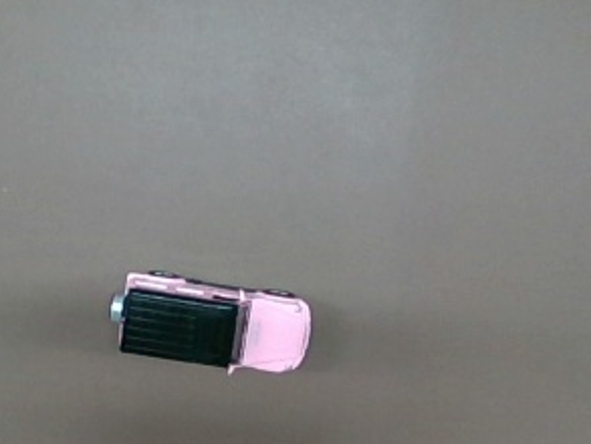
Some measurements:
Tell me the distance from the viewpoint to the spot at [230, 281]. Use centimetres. 53.9 cm
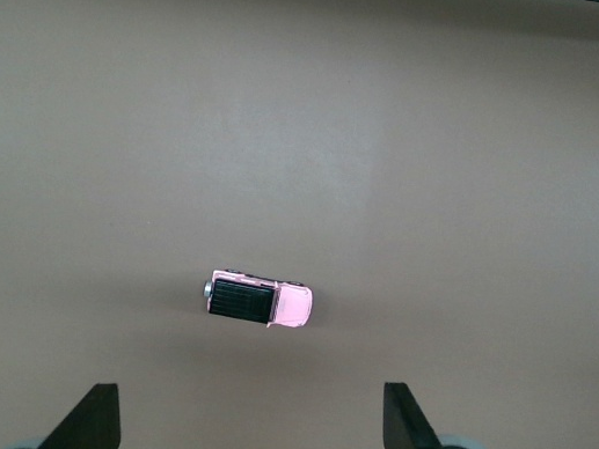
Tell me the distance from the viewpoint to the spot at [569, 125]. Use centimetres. 59.3 cm
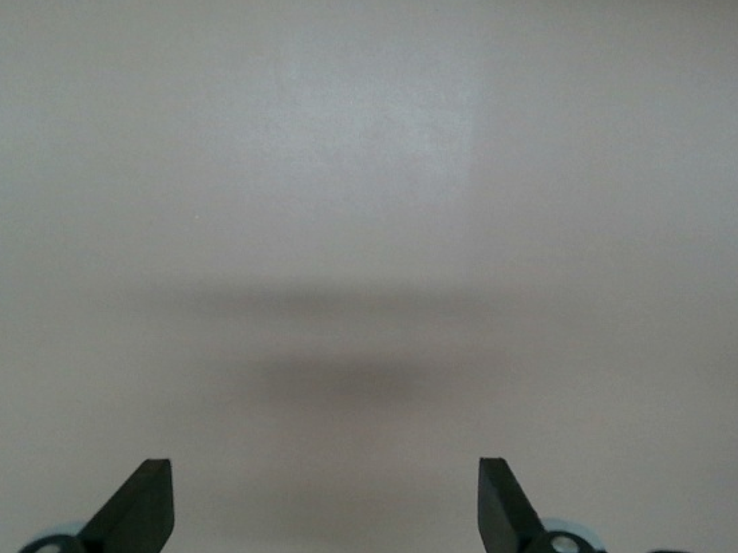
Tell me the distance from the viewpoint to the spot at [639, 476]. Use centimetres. 57.2 cm
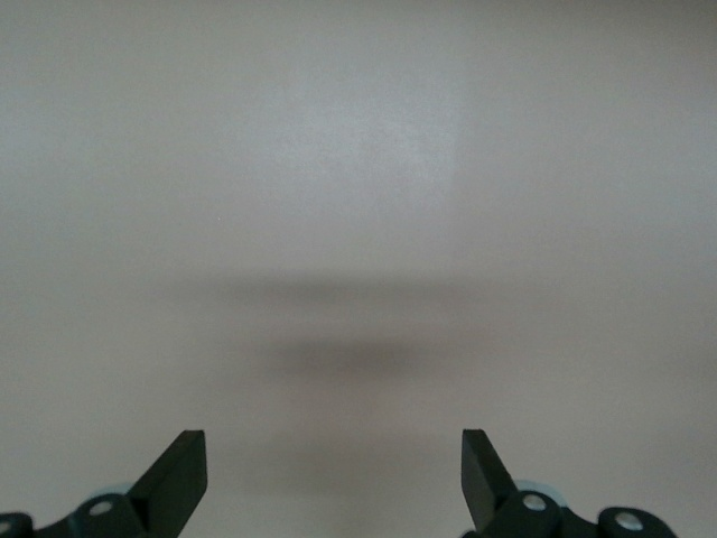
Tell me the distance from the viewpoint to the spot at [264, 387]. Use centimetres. 54.1 cm
